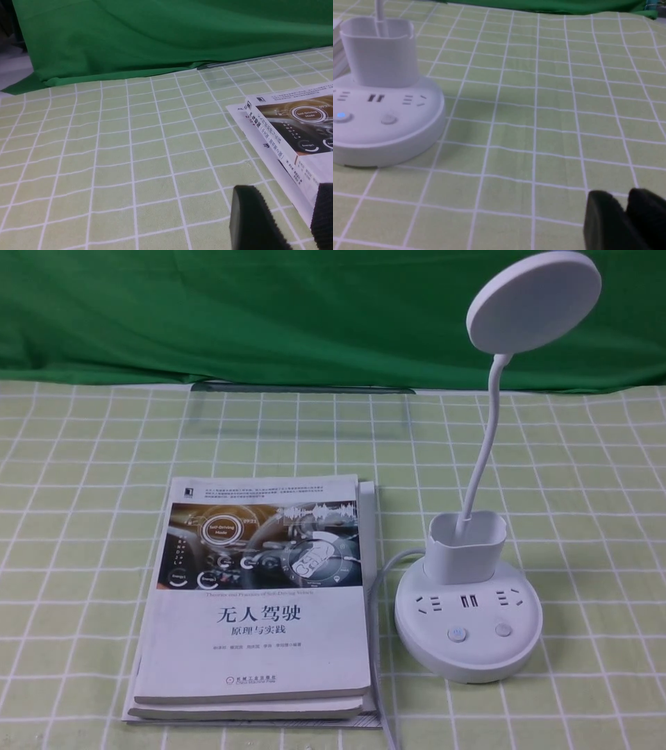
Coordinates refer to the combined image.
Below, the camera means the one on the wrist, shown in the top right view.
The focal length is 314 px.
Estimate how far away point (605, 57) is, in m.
0.48
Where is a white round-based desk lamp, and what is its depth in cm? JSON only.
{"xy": [374, 114], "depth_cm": 29.9}
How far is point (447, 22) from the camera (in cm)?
53.1
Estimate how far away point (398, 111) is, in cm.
30.6
